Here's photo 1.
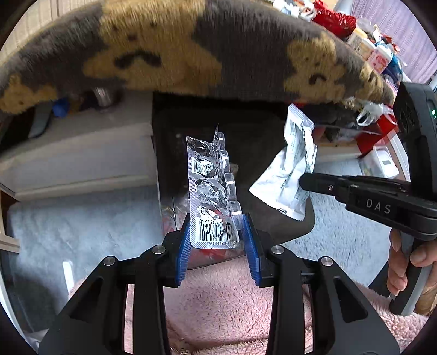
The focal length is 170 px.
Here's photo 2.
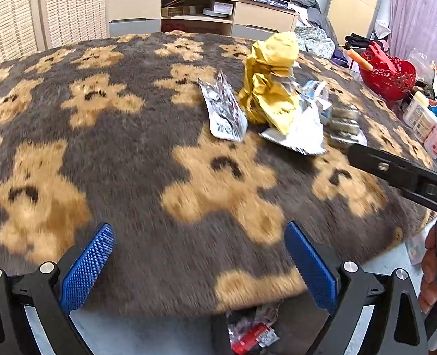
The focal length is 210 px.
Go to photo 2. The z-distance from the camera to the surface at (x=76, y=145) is 16.9 cm.
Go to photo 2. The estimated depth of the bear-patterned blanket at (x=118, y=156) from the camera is 17.2 cm.
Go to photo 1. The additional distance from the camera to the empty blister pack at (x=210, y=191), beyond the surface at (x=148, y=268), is 6.4 cm.
